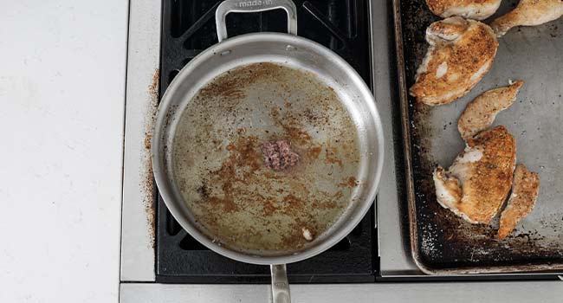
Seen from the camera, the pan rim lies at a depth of 1034 mm.
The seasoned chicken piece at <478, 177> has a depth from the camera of 1047 mm.
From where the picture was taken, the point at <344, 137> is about 1072 mm away.
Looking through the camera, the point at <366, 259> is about 1053 mm away.
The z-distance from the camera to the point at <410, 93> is 1084 mm.
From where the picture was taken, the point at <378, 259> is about 1067 mm away.
